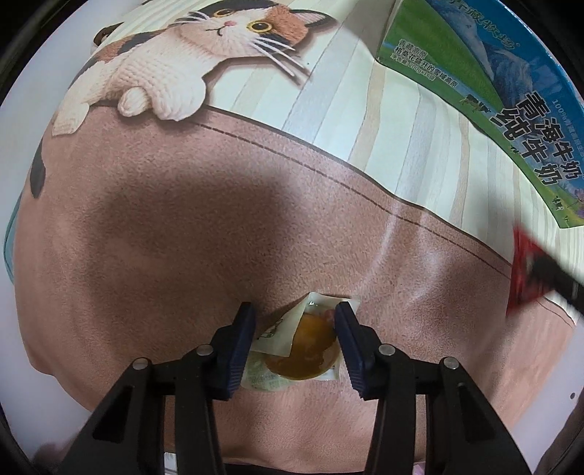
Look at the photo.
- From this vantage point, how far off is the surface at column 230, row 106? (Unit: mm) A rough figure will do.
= 101
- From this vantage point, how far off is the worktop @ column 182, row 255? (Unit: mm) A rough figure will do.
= 105
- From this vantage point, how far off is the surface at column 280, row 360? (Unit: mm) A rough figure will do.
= 102
